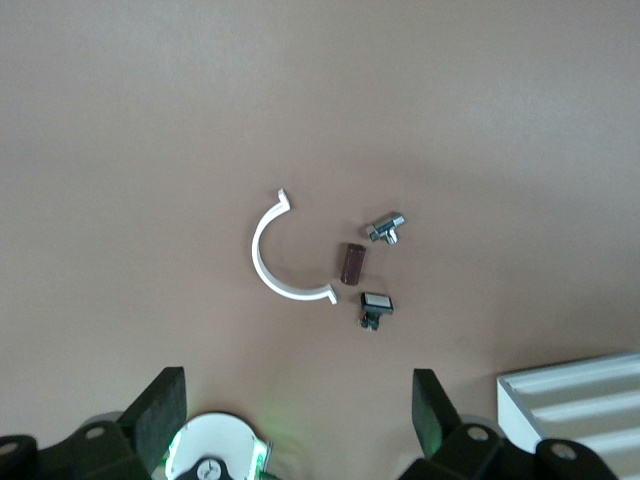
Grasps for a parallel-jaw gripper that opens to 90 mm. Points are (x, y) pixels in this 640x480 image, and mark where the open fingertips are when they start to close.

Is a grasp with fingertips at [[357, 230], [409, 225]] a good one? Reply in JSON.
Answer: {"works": true}

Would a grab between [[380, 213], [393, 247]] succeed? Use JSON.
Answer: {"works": true}

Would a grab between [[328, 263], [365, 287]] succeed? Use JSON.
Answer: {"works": true}

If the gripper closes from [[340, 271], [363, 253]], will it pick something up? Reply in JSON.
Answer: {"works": false, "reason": "too_narrow"}

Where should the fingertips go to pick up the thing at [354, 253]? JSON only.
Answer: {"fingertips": [[337, 260], [366, 264]]}

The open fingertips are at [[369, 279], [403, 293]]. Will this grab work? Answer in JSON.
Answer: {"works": false, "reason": "misses"}

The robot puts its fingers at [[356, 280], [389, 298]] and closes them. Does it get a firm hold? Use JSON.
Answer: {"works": false, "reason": "finger_hits_object"}

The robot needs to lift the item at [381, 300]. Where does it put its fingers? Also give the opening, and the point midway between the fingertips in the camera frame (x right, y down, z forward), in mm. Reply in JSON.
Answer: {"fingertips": [[347, 304], [399, 311]], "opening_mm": 89, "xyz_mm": [84, 106, 646]}

